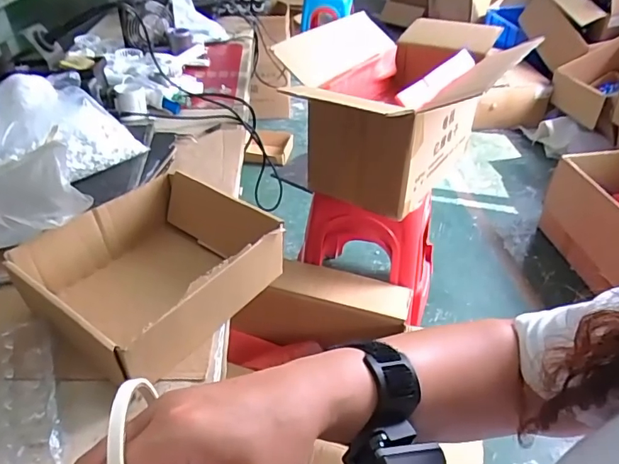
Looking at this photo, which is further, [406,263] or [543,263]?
[543,263]

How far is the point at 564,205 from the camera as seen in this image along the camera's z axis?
1599 mm

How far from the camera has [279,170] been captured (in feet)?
6.873

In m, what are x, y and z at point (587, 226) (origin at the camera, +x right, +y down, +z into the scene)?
(0.879, -0.019, 1.556)

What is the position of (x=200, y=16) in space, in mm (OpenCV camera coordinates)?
(-276, -547, 1188)

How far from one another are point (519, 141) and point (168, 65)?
1894 mm

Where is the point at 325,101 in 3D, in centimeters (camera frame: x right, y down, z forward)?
(2.6, -22.4, 81.8)

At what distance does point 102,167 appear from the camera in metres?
0.583

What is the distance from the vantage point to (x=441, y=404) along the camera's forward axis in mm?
312

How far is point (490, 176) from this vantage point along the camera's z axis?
207.7 cm

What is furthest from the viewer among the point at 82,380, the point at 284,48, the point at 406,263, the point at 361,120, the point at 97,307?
the point at 406,263

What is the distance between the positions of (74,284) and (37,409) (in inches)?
5.89

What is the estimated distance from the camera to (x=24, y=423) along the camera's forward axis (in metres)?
0.365

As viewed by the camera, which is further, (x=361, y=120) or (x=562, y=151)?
(x=562, y=151)

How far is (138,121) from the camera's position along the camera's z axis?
31.27 inches

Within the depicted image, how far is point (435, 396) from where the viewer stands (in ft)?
1.009

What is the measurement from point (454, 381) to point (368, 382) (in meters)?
0.078

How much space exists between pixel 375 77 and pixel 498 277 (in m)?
0.828

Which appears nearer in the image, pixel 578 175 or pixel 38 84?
pixel 38 84

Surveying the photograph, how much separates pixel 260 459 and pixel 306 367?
2.55 inches

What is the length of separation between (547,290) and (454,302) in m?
0.268

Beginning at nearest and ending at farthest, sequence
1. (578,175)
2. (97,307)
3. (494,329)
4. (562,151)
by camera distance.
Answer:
(494,329), (97,307), (578,175), (562,151)

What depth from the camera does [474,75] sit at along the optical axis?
104.2cm
